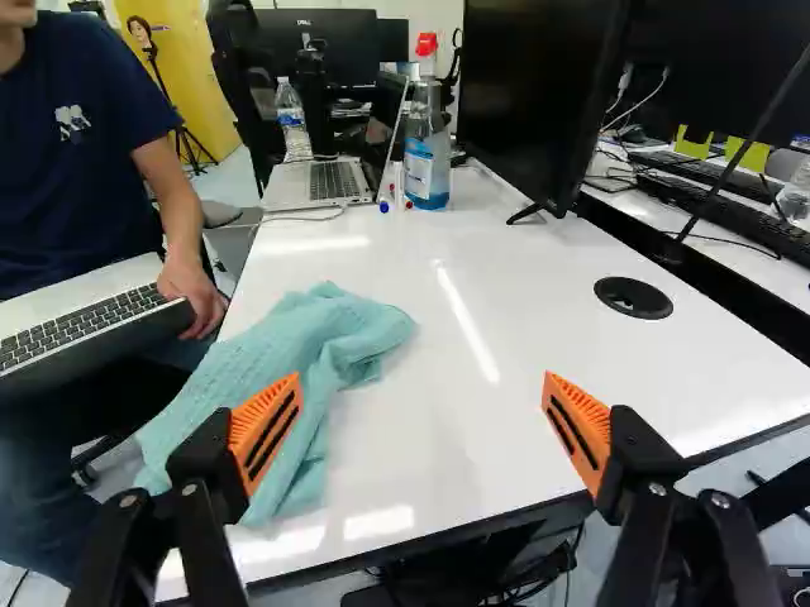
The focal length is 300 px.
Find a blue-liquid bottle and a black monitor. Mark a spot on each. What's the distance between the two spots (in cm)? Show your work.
Blue-liquid bottle: at (425, 129), depth ≈ 51.9 cm
Black monitor: at (541, 62), depth ≈ 45.7 cm
Difference across the image ≈ 18.7 cm
Depth difference = 51.9 - 45.7 = 6.2 cm
Straight-line distance = √(difference across the image² + depth difference²) = √(18.7² + 6.2²) = 19.7 cm
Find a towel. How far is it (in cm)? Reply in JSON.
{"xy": [327, 334], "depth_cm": 27.4}
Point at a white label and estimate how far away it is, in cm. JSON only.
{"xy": [418, 165], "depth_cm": 56.0}
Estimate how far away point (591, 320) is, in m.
0.345
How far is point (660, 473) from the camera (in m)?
0.098
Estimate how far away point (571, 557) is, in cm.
70.9
